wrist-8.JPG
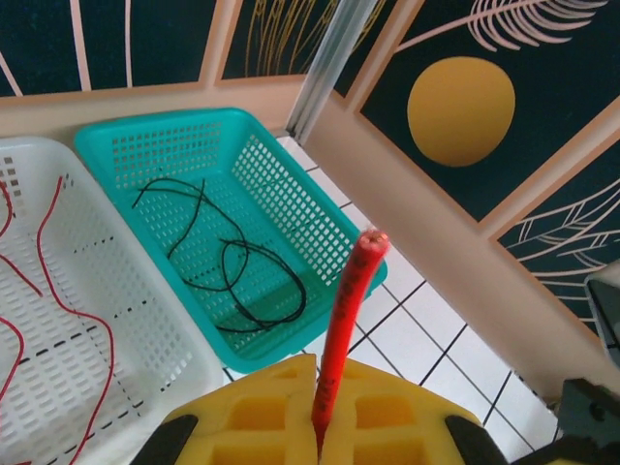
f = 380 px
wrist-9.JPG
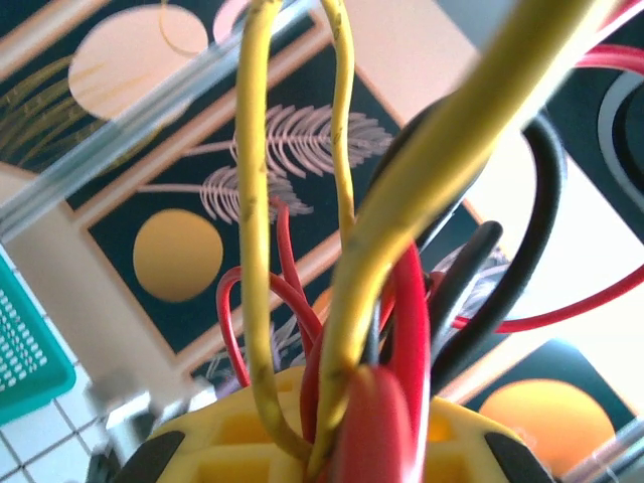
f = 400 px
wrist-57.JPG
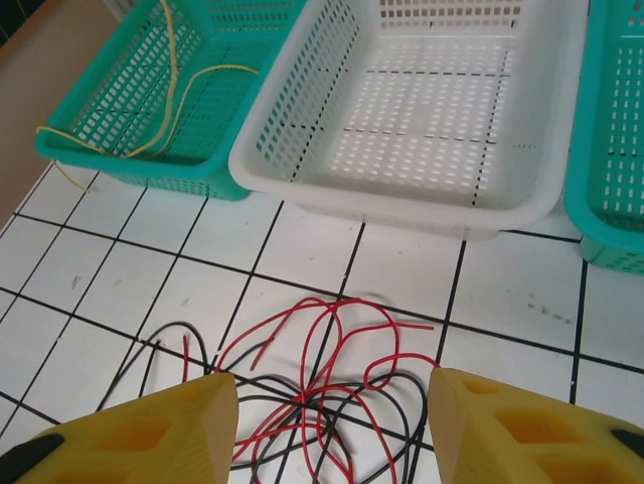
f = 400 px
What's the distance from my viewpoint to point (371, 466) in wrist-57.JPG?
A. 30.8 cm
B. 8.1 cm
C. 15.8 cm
A
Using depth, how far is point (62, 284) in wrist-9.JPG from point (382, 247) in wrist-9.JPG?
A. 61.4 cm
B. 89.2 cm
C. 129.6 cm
B
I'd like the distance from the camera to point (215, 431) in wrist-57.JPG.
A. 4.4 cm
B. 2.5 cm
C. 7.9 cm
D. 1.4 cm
C
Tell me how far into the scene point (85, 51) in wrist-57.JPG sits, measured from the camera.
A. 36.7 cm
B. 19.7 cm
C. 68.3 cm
C
